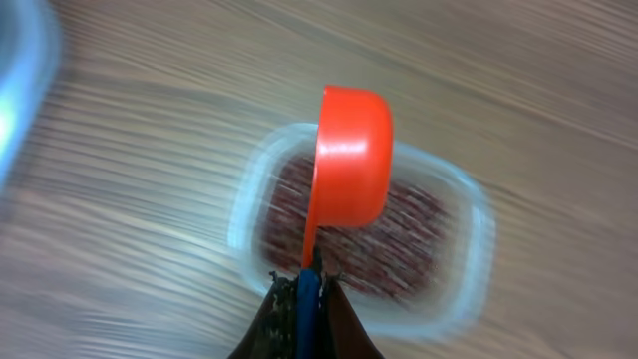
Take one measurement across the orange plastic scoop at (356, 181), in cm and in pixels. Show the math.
Physical size ≈ 3.0 cm
Edges: (313, 176), (388, 185)
Apparent size = √((388 - 313)² + (185 - 176)²) = 76 px
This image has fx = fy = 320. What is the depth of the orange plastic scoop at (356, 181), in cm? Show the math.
Depth = focal length · physical size / apparent size = 320 · 3.0 / 76 = 12.6 cm
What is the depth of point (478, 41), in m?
0.321
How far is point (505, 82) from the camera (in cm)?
31.7
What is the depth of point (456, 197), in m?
0.228
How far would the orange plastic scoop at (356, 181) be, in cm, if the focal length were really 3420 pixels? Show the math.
Depth = focal length · physical size / apparent size = 3420 · 3.0 / 76 = 135.0 cm
